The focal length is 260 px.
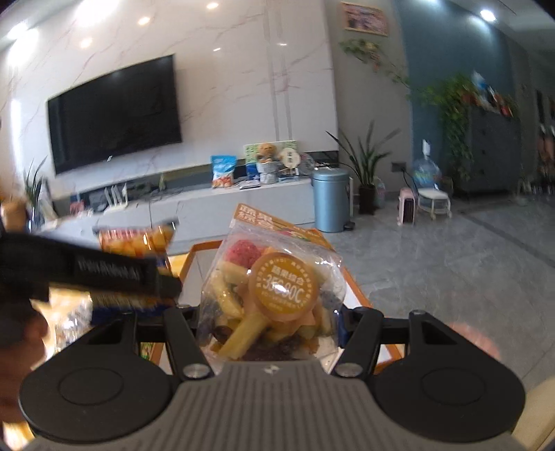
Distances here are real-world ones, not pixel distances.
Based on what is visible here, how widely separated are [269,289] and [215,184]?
187.0 centimetres

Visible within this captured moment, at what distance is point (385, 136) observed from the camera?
1.99 metres

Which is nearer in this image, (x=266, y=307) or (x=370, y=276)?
(x=266, y=307)

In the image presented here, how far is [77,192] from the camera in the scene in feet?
5.80

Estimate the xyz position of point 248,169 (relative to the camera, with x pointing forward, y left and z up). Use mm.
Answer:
(1911, 190, 484)

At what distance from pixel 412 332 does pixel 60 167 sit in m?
2.42

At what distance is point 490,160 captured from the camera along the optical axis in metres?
1.89

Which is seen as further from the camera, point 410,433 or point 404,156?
point 404,156

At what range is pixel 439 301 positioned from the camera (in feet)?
3.01

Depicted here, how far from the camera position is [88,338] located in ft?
0.20

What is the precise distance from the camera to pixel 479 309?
80.2cm

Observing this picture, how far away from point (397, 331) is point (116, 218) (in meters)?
1.98

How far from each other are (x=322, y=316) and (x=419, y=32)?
109.77 inches

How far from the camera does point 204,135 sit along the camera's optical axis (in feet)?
5.89

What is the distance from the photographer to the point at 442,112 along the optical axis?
1.89 m

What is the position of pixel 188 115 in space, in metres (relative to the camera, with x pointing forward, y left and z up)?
(1.717, 0.639, 0.875)

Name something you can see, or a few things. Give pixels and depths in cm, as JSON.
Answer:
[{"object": "dried-fruit bag", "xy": [274, 295], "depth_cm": 9.6}]
